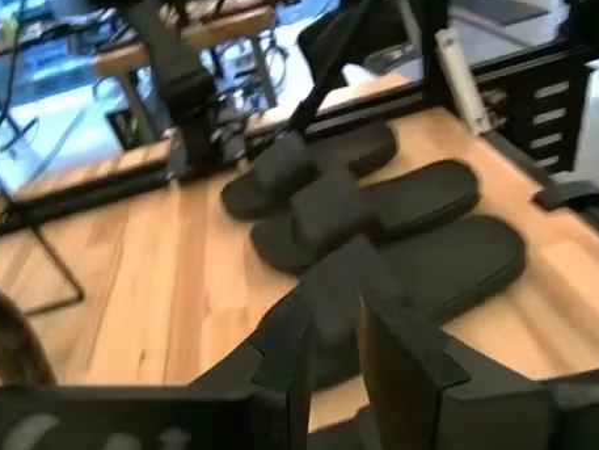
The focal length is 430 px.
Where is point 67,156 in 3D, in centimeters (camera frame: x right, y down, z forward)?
(-165.5, -48.5, 301.5)

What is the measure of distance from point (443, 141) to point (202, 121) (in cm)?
33.7

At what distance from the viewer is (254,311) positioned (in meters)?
0.40

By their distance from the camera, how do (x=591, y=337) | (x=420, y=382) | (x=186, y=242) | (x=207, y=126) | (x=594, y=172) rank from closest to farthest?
(x=420, y=382) < (x=591, y=337) < (x=186, y=242) < (x=207, y=126) < (x=594, y=172)

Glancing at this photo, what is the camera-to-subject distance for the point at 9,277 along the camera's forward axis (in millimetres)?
560

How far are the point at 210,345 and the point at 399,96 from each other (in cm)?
49.6

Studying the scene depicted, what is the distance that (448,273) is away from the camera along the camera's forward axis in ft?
1.13

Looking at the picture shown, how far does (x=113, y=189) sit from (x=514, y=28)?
306.9 cm

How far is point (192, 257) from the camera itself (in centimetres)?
49.4

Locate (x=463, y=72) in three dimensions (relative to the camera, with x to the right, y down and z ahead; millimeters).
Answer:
(225, -209, 586)

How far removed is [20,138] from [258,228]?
13.208 feet

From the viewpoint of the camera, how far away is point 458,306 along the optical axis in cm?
32.5

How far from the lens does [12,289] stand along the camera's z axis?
21.04 inches

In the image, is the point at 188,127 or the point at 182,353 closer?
the point at 182,353

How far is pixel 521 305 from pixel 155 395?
35.6 centimetres

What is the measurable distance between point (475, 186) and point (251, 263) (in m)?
0.24

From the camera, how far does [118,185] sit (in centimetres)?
66.9

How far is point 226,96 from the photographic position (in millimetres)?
622

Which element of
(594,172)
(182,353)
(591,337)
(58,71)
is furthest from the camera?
(58,71)

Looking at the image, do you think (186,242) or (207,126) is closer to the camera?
(186,242)

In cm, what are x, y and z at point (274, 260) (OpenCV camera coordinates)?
(-2.5, 3.5, 41.8)

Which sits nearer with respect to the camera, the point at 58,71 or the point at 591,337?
the point at 591,337

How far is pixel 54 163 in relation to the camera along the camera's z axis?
2.94m
